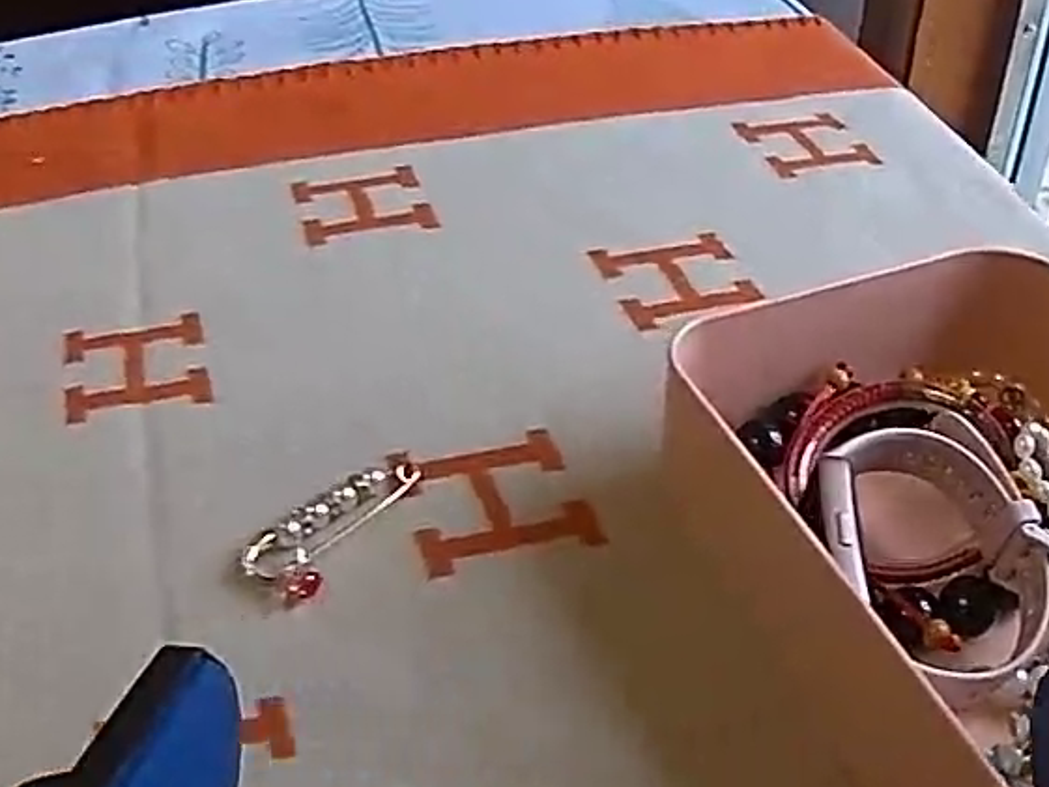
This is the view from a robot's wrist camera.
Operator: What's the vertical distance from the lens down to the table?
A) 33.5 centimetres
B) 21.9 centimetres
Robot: B
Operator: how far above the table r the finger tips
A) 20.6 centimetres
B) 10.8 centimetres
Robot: B
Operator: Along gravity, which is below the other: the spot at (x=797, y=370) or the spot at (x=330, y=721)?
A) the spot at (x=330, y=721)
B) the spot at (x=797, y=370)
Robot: A
